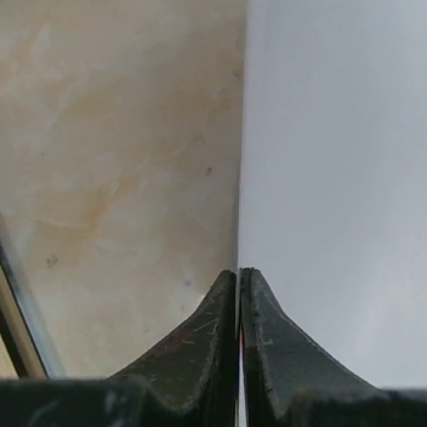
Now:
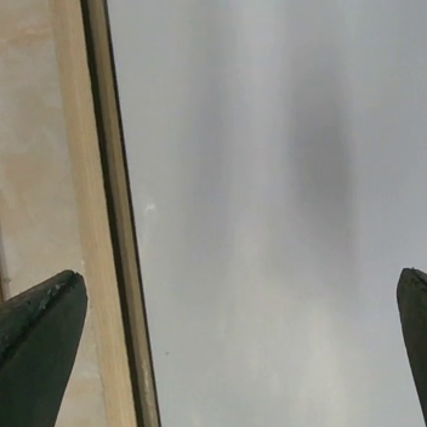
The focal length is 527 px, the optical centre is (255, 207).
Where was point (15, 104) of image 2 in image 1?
out of view
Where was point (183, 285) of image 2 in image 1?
[82, 344]
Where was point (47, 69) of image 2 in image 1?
out of view
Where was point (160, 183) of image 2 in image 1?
[33, 251]
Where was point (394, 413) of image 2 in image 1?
hidden
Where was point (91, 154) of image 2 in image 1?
out of view
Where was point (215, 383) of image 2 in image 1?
out of view
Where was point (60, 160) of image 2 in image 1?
out of view
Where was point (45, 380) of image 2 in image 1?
on the gripper
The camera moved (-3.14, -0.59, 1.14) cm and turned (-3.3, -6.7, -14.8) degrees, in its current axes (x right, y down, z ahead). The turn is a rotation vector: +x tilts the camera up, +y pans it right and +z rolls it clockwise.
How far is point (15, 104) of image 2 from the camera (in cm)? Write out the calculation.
Same point in image 1: out of view, so can't triangulate
Depth ≈ 25.6 cm
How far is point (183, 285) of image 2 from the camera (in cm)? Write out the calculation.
Same point in image 1: (82, 344)
Lens distortion: small
Corrected for the turn = (82, 344) rotated by (3.3, 6.7, 14.8) degrees = (125, 270)
Shift in x = 125 − 183 = -58 px
Pixels from centre = 125 − 255 = -130 px
Depth = (focal length × move right − pixels from centre × move ahead) ÷ shift = (527 × (-3.14) − (-130) × 1.14) ÷ (-58) = (-1654.78 − (-148.2)) ÷ (-58) = -1506.58 ÷ (-58) = 26.0 cm
